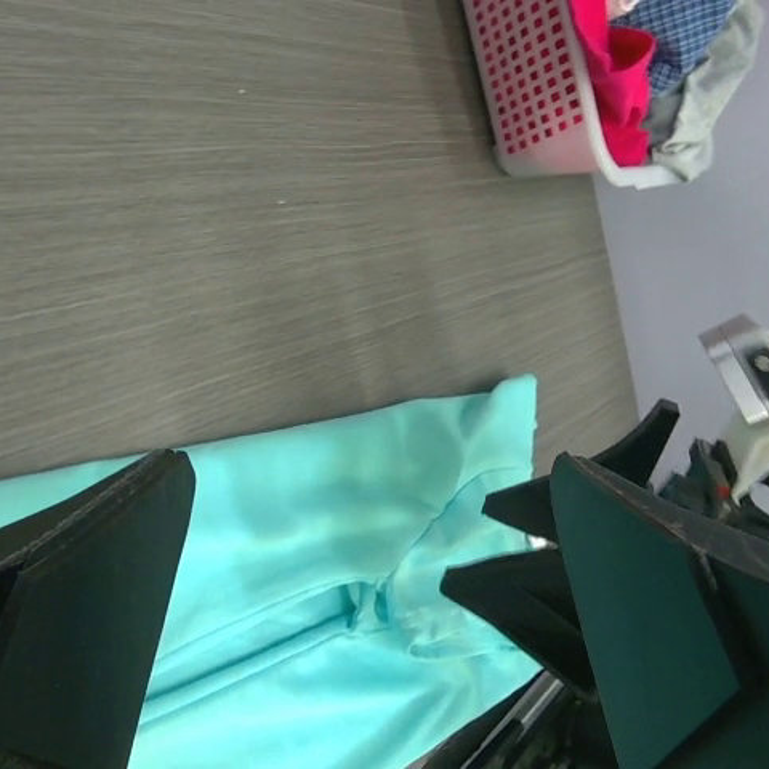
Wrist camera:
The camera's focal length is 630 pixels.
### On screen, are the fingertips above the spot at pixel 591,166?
No

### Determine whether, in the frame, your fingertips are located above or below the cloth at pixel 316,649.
Above

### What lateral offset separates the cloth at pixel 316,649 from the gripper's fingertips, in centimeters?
Left by 3.5 cm

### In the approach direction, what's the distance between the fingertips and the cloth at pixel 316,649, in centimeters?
3.2 cm

